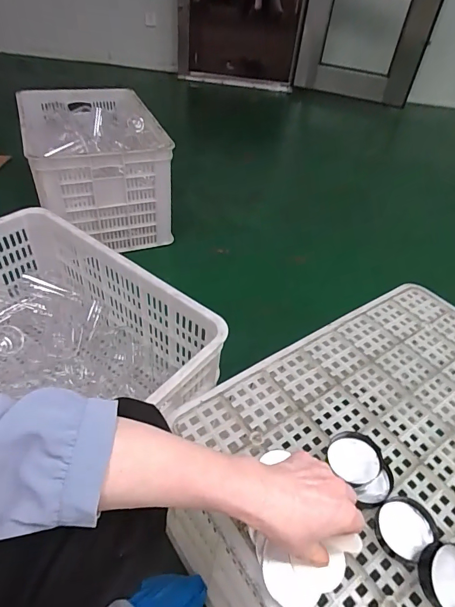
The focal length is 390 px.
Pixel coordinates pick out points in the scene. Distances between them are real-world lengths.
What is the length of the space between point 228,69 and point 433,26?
45.02 inches

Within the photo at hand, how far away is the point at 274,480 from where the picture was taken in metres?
0.36

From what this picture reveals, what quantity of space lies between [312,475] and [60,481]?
0.23 metres

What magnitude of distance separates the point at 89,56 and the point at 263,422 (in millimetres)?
2480

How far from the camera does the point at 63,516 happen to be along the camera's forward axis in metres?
0.32

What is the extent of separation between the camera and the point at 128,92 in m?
1.35

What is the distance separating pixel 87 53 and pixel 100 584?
260.7cm

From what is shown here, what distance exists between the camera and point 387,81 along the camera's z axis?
2.28 metres

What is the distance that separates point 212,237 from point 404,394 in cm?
106.4

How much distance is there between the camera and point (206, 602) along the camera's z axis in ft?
2.12

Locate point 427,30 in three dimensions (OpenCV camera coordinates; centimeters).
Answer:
(110.7, -150.6, 216.0)

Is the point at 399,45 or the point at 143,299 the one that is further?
the point at 399,45

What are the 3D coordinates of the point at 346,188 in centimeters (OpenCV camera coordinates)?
(52.8, -50.6, 172.7)

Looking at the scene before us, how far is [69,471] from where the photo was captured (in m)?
0.32

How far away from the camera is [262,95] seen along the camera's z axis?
2.49m

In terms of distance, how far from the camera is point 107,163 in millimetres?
1076

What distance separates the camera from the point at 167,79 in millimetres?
2433

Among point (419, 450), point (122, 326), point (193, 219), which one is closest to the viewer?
point (419, 450)

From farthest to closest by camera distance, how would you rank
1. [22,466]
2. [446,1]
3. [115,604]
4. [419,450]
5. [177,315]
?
1. [446,1]
2. [177,315]
3. [419,450]
4. [115,604]
5. [22,466]

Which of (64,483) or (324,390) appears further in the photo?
(324,390)

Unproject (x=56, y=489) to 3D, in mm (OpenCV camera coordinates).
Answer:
(-138, 150, 316)

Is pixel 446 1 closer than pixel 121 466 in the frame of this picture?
No

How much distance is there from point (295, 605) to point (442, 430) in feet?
1.00
